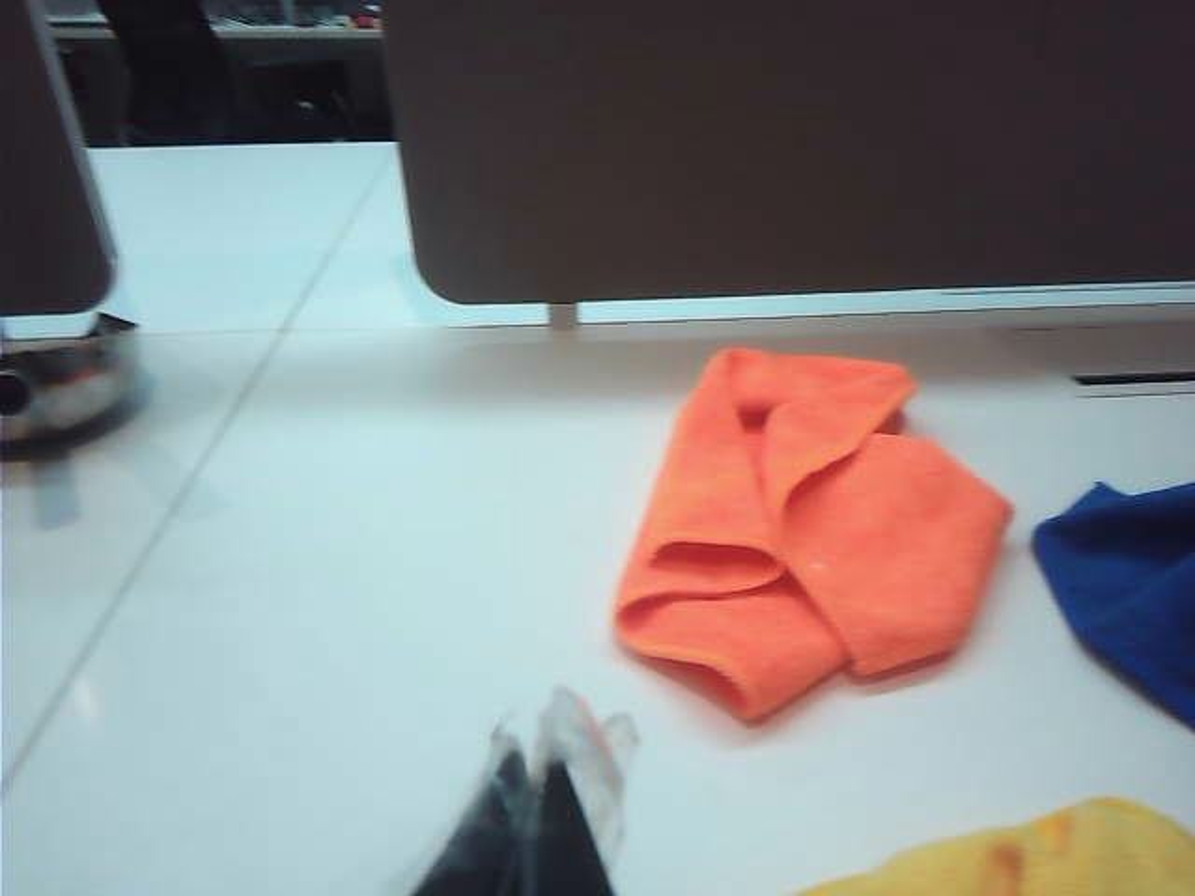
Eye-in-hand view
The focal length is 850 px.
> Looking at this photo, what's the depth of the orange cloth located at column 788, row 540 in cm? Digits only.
36.3
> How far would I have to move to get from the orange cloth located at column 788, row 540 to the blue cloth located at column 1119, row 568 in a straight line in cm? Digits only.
14.3
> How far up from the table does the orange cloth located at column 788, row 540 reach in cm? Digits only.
3.2
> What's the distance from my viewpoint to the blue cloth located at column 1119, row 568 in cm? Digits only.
36.7
